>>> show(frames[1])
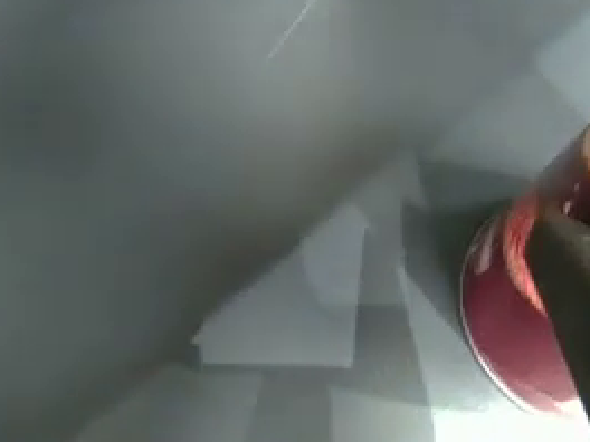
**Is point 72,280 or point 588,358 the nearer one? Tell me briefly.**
Looking at point 72,280 and point 588,358, what sits nearer the lens is point 588,358.

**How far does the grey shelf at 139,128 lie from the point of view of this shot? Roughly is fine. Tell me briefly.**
The estimated depth of the grey shelf at 139,128 from the camera is 0.20 meters.

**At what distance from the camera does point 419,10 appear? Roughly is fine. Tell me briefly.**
Looking through the camera, point 419,10 is about 0.23 meters away.

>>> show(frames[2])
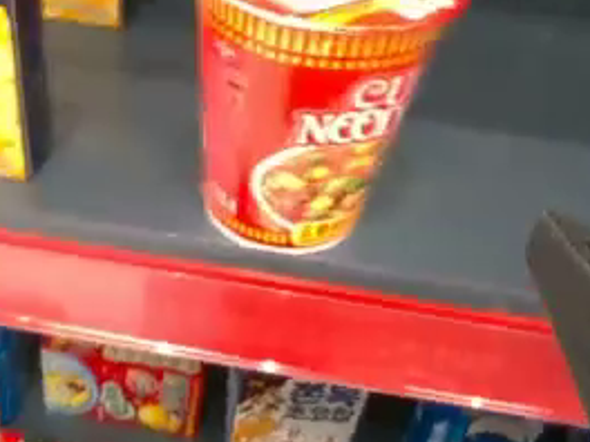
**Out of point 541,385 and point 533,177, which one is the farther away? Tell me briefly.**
From the camera's viewpoint, the farther of point 541,385 and point 533,177 is point 533,177.

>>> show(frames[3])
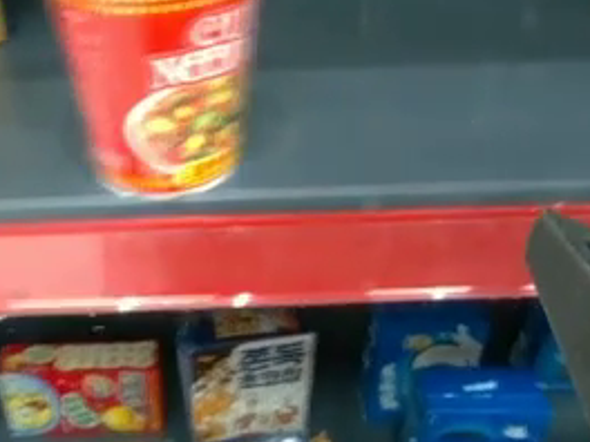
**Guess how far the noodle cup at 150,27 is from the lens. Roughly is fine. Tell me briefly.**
The z-distance from the camera to the noodle cup at 150,27 is 0.25 meters.

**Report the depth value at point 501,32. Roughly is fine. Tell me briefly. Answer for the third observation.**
Relative to the camera, point 501,32 sits at a depth of 0.45 meters.

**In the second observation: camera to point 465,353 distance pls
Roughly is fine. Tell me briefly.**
The depth of point 465,353 is 0.28 meters.

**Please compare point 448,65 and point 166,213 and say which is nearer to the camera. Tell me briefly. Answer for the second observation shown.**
Looking at point 448,65 and point 166,213, what sits nearer the lens is point 166,213.

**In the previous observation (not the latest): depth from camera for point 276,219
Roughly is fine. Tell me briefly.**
From where the picture was taken, point 276,219 is about 0.26 meters away.

